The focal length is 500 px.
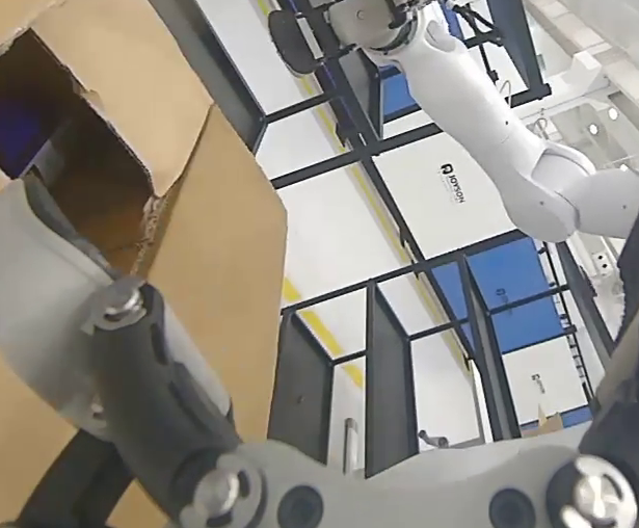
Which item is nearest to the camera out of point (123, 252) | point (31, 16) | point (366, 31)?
point (31, 16)

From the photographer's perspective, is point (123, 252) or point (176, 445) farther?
point (123, 252)

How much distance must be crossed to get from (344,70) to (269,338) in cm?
68.5

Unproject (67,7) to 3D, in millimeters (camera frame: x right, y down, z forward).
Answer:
(-128, -127, 250)

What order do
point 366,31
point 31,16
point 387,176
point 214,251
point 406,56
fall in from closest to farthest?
point 31,16 < point 214,251 < point 366,31 < point 406,56 < point 387,176

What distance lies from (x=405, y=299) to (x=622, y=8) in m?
4.12

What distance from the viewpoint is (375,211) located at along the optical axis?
373.3 centimetres

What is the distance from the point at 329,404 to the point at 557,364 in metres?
2.78

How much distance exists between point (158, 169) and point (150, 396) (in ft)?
0.79

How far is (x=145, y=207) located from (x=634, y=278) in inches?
9.79

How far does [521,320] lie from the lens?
12.791 ft

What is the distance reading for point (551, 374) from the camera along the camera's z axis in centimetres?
416.5

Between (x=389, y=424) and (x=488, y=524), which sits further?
(x=389, y=424)

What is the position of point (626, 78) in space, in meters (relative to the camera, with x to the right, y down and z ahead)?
(3.294, -1.941, 4.664)

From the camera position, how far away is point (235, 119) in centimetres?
123.6

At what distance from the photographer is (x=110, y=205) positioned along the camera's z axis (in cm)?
30.6

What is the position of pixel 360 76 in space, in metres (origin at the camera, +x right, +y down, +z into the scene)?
(0.078, -0.387, 0.998)

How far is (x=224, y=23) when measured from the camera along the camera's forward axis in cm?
256.5

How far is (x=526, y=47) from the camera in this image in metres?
0.80

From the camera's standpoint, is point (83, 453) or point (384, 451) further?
point (384, 451)

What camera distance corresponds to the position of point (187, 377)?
8.1 centimetres

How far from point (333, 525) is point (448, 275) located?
404.4 cm

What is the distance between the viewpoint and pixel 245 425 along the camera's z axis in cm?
29.9
